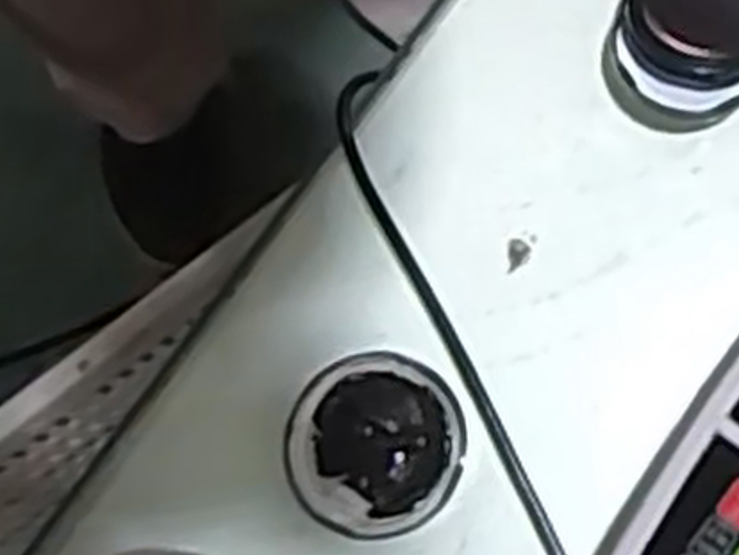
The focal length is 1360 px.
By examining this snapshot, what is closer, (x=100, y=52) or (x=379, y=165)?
(x=379, y=165)

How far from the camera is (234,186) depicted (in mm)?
1133

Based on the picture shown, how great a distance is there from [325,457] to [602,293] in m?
0.118

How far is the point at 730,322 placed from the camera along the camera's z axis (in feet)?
1.656

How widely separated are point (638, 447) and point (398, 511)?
89mm

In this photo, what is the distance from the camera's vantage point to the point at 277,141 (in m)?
1.134

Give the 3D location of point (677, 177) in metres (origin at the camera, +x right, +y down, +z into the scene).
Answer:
(0.119, -0.038, 0.517)

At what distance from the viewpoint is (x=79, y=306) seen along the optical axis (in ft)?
4.017

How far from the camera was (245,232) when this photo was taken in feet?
2.852

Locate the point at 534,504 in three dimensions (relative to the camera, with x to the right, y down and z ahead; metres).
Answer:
(0.060, 0.081, 0.498)

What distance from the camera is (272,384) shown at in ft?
1.748

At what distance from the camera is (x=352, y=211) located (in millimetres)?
538

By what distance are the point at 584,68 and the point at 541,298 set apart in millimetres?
94

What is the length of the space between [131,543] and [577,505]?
16.3 cm

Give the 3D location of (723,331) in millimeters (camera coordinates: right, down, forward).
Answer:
(133, 21, 505)

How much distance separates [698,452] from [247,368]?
17.7cm

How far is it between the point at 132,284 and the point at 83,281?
1.72 inches

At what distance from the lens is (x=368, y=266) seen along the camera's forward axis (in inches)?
21.02

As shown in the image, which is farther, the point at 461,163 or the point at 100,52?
the point at 100,52

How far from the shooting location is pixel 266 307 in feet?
1.772
